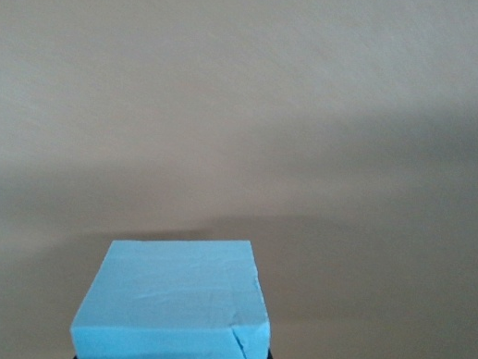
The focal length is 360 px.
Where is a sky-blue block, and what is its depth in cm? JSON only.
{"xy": [171, 330], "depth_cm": 11.6}
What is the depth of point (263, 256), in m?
0.212
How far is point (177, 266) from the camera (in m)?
0.147
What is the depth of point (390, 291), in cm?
21.7
